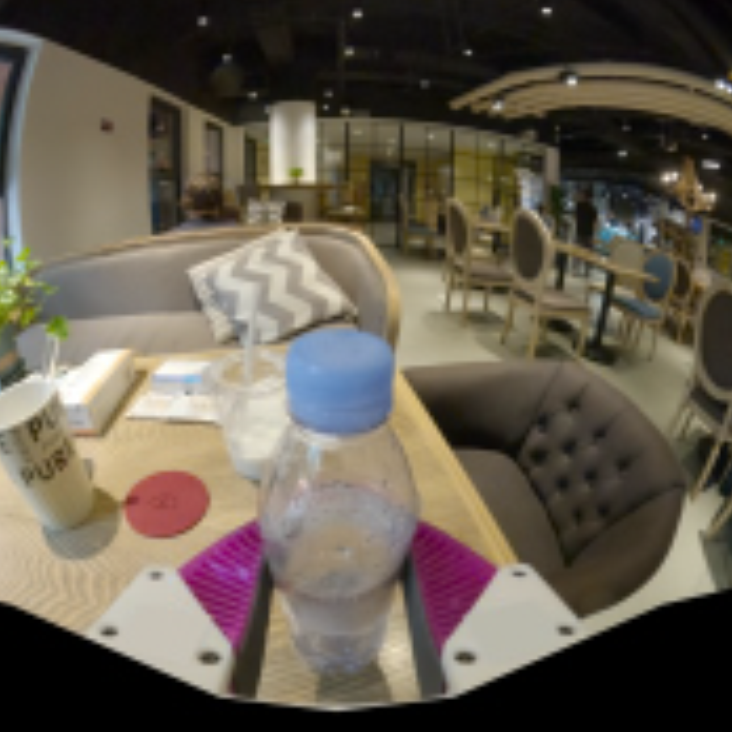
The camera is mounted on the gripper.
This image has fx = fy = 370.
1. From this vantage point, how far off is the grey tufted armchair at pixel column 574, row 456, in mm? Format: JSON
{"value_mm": 623}
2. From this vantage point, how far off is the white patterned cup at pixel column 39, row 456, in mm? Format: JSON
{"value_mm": 205}
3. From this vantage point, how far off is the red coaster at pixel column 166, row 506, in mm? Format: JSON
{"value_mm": 295}
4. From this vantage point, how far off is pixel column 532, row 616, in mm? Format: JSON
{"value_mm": 70}
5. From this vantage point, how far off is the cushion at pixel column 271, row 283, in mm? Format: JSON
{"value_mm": 1210}
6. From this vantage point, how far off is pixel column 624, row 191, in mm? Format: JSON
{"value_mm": 4810}
